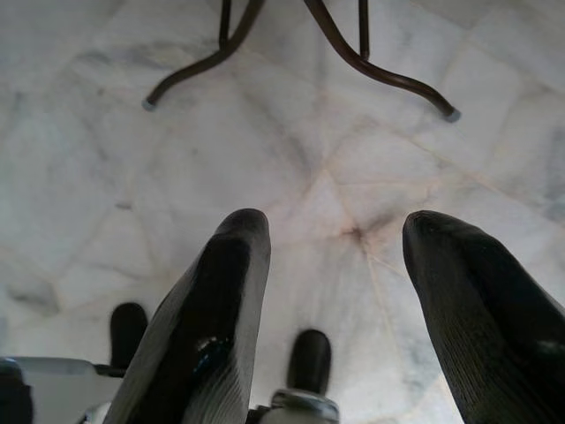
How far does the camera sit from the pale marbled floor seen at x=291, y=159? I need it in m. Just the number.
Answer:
0.712
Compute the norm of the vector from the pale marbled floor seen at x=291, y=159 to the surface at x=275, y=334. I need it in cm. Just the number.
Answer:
33.6
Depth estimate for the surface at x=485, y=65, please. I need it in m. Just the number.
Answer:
0.795
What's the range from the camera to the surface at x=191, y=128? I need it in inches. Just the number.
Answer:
30.2
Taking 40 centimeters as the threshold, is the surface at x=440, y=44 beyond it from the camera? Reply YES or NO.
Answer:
YES
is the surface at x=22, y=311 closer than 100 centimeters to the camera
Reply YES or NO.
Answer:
YES
